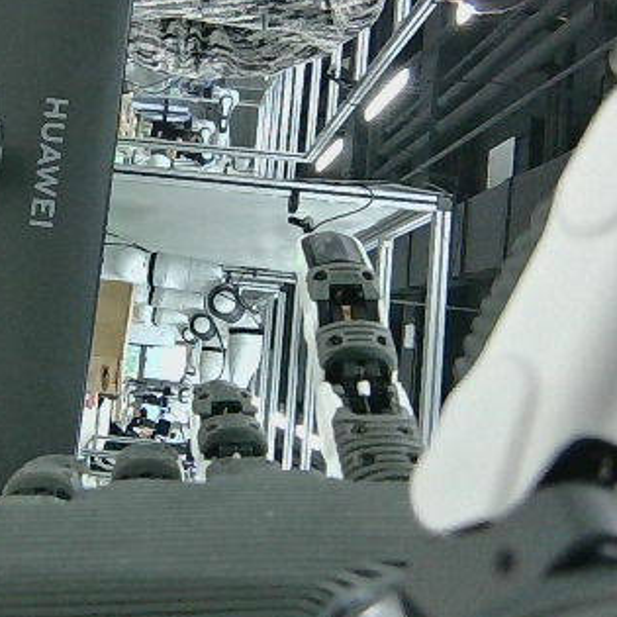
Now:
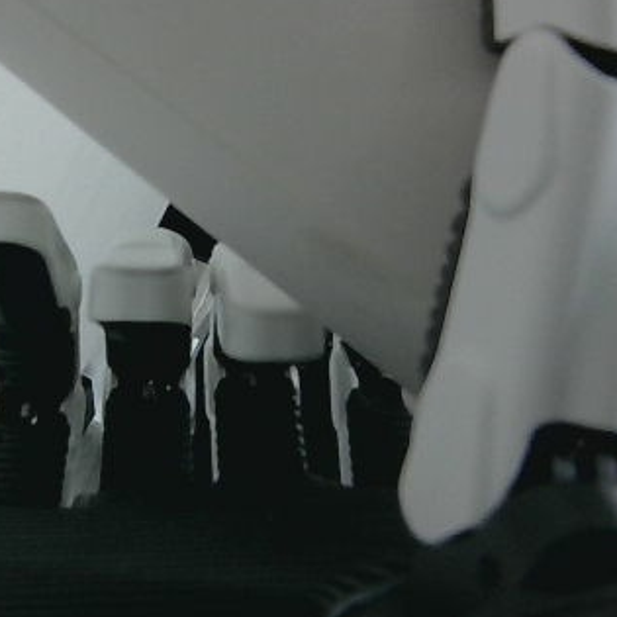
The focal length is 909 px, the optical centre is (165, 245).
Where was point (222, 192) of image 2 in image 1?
out of view
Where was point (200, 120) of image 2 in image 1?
out of view
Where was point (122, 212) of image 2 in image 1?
out of view
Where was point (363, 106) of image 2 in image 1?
out of view
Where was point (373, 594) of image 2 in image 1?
on the gripper
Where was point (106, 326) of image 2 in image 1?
out of view
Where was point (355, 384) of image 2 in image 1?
out of view
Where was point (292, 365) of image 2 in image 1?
out of view
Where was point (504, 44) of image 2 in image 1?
on the gripper
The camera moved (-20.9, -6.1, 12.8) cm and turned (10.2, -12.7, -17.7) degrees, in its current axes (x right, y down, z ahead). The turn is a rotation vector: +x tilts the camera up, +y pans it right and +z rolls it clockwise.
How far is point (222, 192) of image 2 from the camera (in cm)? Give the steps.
Same point in image 1: out of view, so can't triangulate
Estimated depth ≈ 12.0 cm
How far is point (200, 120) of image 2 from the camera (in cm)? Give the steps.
Same point in image 1: out of view, so can't triangulate
Estimated depth ≈ 11.6 cm
